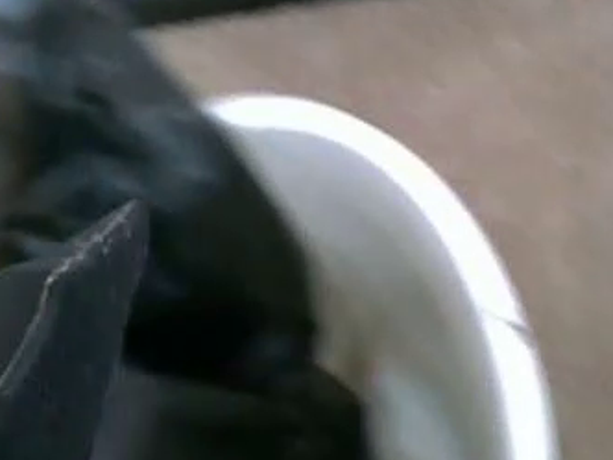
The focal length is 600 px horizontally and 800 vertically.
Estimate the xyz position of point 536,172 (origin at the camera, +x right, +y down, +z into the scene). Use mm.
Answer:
(204, -38, 519)

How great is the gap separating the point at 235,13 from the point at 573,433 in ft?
1.524

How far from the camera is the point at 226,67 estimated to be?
657 mm

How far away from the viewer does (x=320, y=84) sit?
616mm

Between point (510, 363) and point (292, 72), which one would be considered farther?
point (292, 72)

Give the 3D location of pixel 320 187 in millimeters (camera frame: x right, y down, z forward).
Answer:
(7, -16, 289)

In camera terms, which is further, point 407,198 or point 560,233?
point 560,233

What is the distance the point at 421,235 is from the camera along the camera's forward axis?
25.8cm

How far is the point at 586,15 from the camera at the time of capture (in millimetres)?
551

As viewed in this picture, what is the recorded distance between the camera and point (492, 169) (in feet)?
1.750

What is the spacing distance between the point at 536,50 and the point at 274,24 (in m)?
0.275

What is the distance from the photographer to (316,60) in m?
0.626

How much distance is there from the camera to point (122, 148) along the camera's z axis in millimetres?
281

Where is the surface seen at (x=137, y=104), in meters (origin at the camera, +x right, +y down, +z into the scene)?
(-0.079, -0.044, 0.282)

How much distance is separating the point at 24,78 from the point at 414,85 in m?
0.380

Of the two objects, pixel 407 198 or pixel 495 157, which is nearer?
pixel 407 198

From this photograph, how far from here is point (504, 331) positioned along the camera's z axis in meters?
0.222

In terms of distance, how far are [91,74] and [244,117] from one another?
76 millimetres

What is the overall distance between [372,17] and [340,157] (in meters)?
0.377

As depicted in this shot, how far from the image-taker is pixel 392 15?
61.2 centimetres

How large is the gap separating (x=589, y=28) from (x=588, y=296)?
7.90 inches
